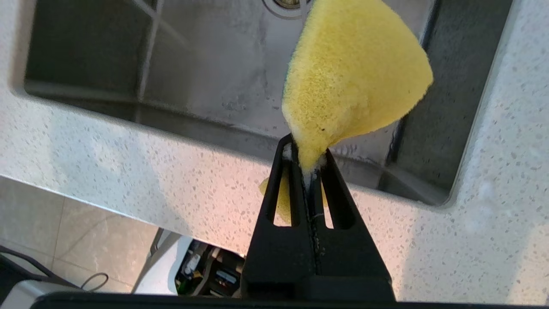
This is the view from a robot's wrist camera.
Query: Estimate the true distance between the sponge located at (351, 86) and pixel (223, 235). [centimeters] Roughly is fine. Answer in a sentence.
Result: distance from the sponge located at (351, 86) to pixel (223, 235) is roughly 25 centimeters
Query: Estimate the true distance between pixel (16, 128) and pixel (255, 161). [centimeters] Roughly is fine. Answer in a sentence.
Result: distance from pixel (16, 128) to pixel (255, 161) is roughly 29 centimeters
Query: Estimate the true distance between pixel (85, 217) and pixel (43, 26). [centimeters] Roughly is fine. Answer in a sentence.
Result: distance from pixel (85, 217) to pixel (43, 26) is roughly 132 centimeters
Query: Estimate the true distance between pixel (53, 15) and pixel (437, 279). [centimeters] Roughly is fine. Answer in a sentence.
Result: distance from pixel (53, 15) to pixel (437, 279) is roughly 55 centimeters
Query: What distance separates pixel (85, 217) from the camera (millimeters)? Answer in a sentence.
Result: The camera sees pixel (85, 217) at a depth of 1371 millimeters.
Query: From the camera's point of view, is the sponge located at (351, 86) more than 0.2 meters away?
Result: no
